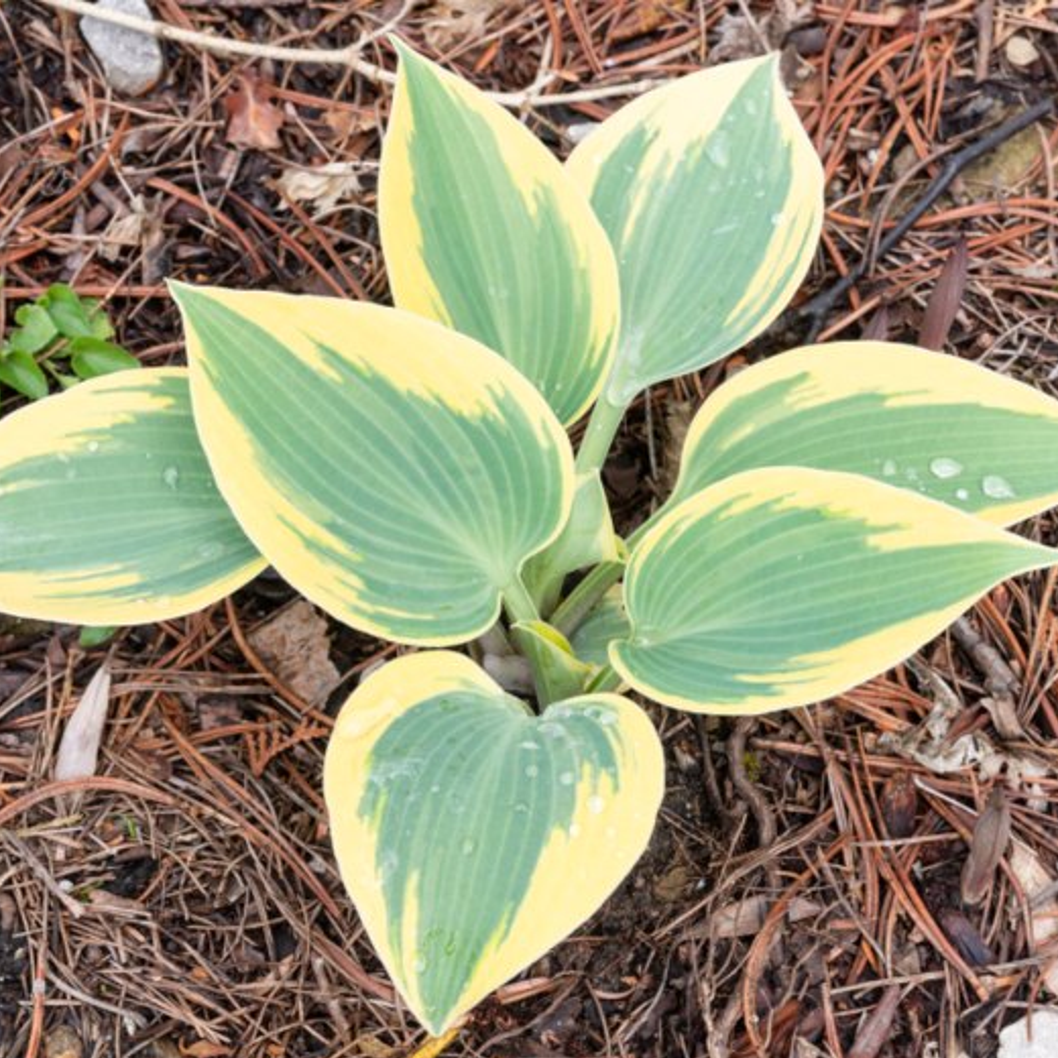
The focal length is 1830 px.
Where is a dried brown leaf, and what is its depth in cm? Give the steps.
Position in the image: (985, 847)
Edge pixels: (971, 904), (1002, 790)
Apparent span = sqrt((1002 - 971)**2 + (904 - 790)**2) = 118 px
True span ~ 4.1 cm
Depth = focal length * true span / apparent span = 1830 * 4.1 / 118 = 63.6 cm
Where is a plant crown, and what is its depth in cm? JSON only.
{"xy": [517, 513], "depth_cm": 57.3}
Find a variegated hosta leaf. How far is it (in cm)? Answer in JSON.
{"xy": [904, 428], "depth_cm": 59.1}
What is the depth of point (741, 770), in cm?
65.0
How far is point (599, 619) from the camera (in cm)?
65.0
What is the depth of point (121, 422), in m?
0.588
